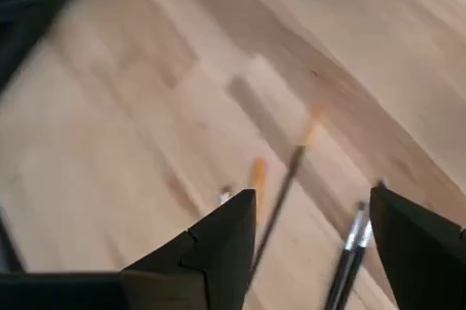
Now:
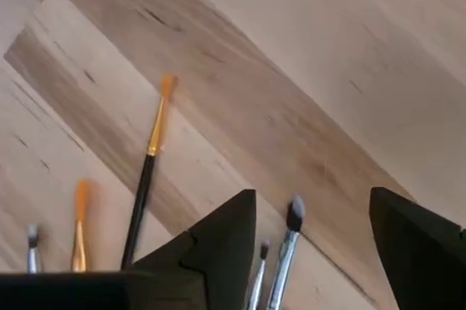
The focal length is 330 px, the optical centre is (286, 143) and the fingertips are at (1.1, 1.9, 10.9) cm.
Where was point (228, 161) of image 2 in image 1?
[346, 154]
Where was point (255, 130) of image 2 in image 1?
[365, 138]
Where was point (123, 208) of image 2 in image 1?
[279, 177]
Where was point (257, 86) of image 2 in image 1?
[367, 113]
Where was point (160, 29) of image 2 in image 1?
[315, 79]
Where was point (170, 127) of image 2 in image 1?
[315, 133]
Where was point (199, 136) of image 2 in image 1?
[331, 139]
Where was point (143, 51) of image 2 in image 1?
[304, 90]
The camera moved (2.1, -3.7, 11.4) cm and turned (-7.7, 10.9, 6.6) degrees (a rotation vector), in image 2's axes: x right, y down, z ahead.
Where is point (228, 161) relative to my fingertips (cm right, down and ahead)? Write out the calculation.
Match in image 1: (346, 154)
Lens distortion: small
With the camera's turn undone = (346, 154) rotated by (7.7, -10.9, -6.6) degrees = (281, 106)
Disparity in y = 106 - 161 = -55 px
Pixels from centre = 106 - 143 = -37 px
Depth = (focal length * move down - pixels from centre * move ahead) / disparity = (330 * (-3.7) - (-37) * 11.4) / (-55) = (-1221 - (-421.8)) / (-55) = -799.2 / (-55) = 14.5 cm
Right of the camera = (x - centre x) * depth / focal length = (228 - 286) * 14.5 / 330 = -2.5 cm
Down from the camera = (y - centre y) * depth / focal length = (161 - 143) * 14.5 / 330 = 0.8 cm
From the fingertips = (right, down, depth) - fingertips = (-2.5, 0.8, 14.5) - (1.1, 1.9, 10.9) = (-3.6, -1.1, 3.6) cm
Between the fingers? no
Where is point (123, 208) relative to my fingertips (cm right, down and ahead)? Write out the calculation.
Match in image 1: (279, 177)
Lens distortion: small
With the camera's turn undone = (279, 177) rotated by (7.7, -10.9, -6.6) degrees = (217, 137)
Disparity in x = 217 - 123 = 94 px
Pixels from centre = 217 - 286 = -69 px
Depth = (focal length * move right - pixels from centre * move ahead) / disparity = (330 * 2.1 - (-69) * 11.4) / 94 = (693 - (-786.6)) / 94 = 1479.6 / 94 = 15.7 cm
Right of the camera = (x - centre x) * depth / focal length = (123 - 286) * 15.7 / 330 = -7.8 cm
Down from the camera = (y - centre y) * depth / focal length = (208 - 143) * 15.7 / 330 = 3.1 cm
From the fingertips = (right, down, depth) - fingertips = (-7.8, 3.1, 15.7) - (1.1, 1.9, 10.9) = (-8.9, 1.2, 4.8) cm
Between the fingers? no
